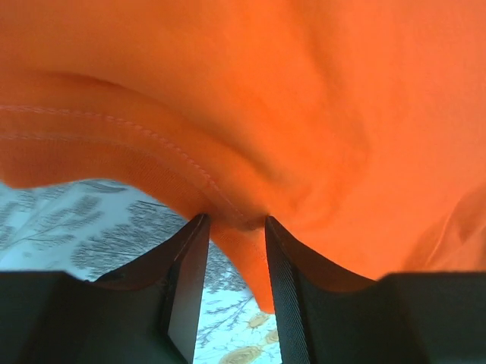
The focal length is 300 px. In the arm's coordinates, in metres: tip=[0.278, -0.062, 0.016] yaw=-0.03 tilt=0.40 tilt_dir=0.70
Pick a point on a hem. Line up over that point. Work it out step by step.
Hem: at (234, 220)
Spot straight below the gripper: (233, 219)
Offset right in the picture: about 0.000 m
Offset up in the picture: about -0.002 m
Picture right, in the arm's axes = (cos(yaw), sin(yaw)) = (cos(-0.03), sin(-0.03)) = (1.000, -0.030)
Picture up, in the arm's axes = (-sin(yaw), cos(yaw)) = (0.030, 1.000)
Move = offset right * picture right + offset up * picture up = 0.000 * (1.000, -0.030) + (-0.002) * (0.030, 1.000) = (0.000, -0.002) m
Goal = tip + move = (0.278, -0.062) + (0.000, -0.002) = (0.278, -0.064) m
Length of the move = sqrt(0.000^2 + (-0.002)^2) = 0.002 m
Lined up already (within 0.02 m)? 0.002 < 0.02, so yes
